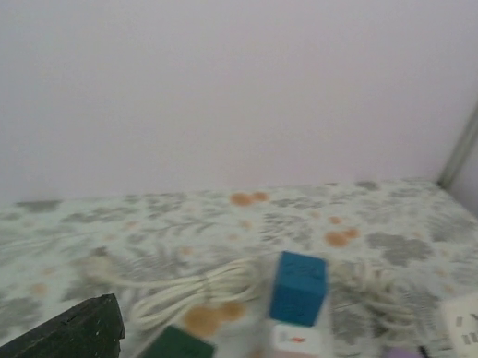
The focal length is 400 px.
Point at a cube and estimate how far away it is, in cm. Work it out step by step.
Pixel: (300, 289)
Edges: (274, 284), (325, 295)
Span in the image = √((325 − 274)² + (295 − 284)²) = 52 px
Actual span ≈ 5.9 cm
Distance = focal length × actual span / span in the image = 400 × 5.9 / 52 = 45.4 cm
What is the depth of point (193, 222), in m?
0.63
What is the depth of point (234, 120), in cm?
65.4
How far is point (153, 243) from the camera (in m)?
0.57
